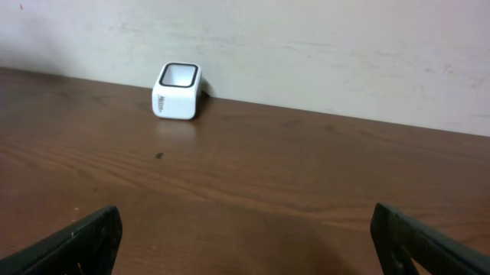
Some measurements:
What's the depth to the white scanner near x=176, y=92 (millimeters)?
484 mm
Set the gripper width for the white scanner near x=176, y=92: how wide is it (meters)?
0.090 m
